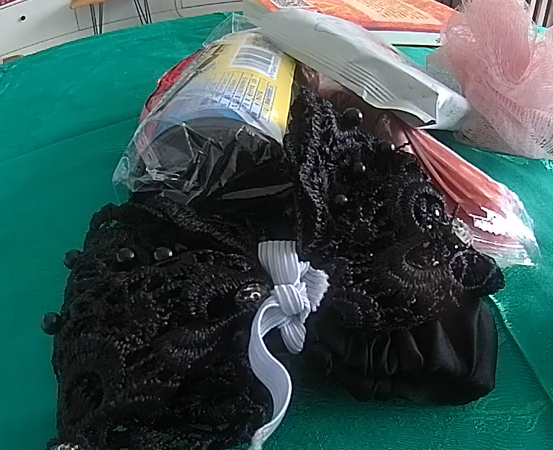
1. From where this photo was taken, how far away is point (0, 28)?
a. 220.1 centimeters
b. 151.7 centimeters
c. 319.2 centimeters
a. 220.1 centimeters
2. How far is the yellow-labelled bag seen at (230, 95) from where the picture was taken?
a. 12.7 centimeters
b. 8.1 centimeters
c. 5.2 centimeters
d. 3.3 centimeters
a. 12.7 centimeters
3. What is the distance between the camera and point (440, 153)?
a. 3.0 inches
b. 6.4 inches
b. 6.4 inches
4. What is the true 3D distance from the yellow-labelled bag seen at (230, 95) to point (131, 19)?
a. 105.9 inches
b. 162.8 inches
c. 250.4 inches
a. 105.9 inches
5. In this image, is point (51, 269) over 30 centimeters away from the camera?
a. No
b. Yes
a. No
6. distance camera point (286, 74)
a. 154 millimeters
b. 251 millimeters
a. 154 millimeters
